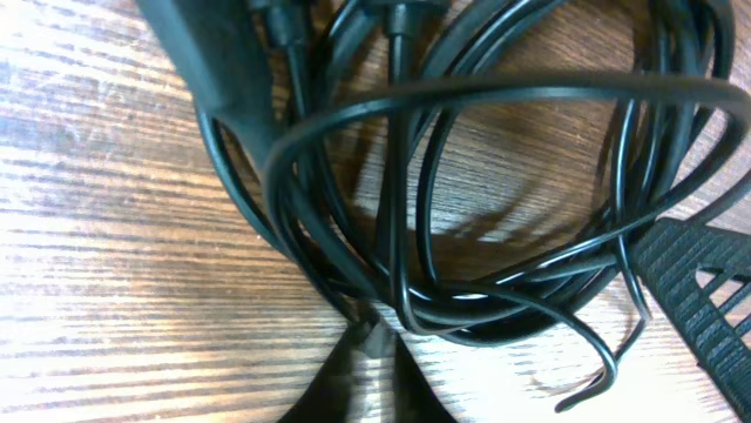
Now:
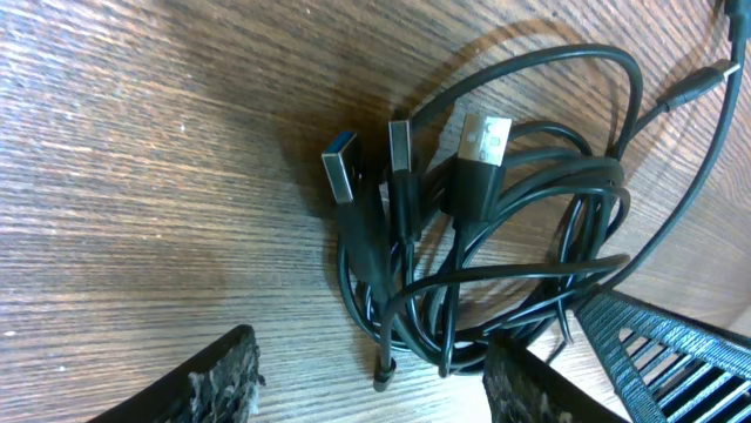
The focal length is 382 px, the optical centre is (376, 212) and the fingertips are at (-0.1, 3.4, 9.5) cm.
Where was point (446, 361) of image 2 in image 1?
[401, 298]
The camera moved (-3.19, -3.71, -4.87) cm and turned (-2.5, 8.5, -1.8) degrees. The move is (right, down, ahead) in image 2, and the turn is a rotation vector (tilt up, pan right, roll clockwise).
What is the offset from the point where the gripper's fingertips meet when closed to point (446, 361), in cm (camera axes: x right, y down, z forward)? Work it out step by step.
Match in image 1: (401, 298)
Lens distortion: small
With the camera's turn undone = (401, 298) rotated by (2.5, -8.5, 1.8) degrees = (342, 281)
Disparity in x = 342 - 446 = -104 px
Pixels from centre = 342 - 376 = -34 px
Depth = (focal length · move right - pixels from centre · move ahead) / disparity = (382 · (-3.19) - (-34) · (-4.87)) / (-104) = (-1218.58 - 165.58) / (-104) = -1384.16 / (-104) = 13.3 cm
Right of the camera = (x - centre x) · depth / focal length = (446 - 376) · 13.3 / 382 = 2.4 cm
Down from the camera = (y - centre y) · depth / focal length = (361 - 212) · 13.3 / 382 = 5.2 cm
Offset = (right, down, depth) - fingertips = (2.4, 5.2, 13.3) - (-0.1, 3.4, 9.5) = (2.5, 1.8, 3.8) cm
Would closing now pinch that exact spot? no
